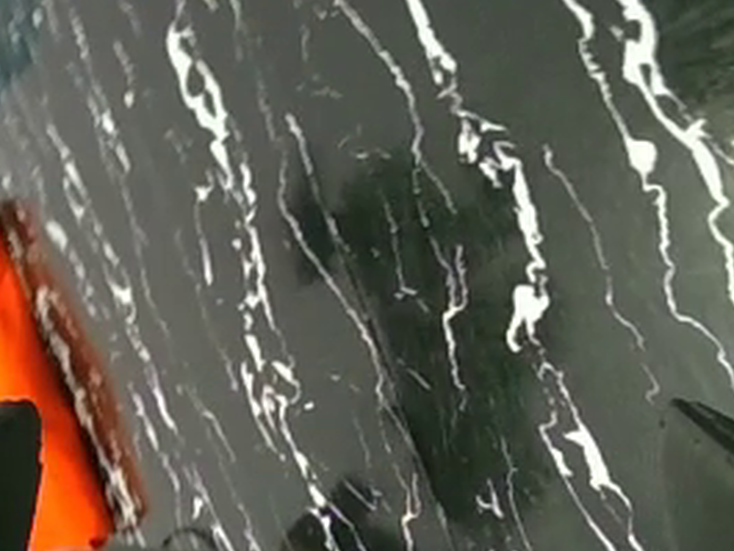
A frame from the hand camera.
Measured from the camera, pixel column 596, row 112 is 0.223 metres away.
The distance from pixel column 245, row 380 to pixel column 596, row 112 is 0.228 metres.
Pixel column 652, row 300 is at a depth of 0.227 metres.
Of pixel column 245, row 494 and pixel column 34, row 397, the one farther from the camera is pixel column 34, row 397.
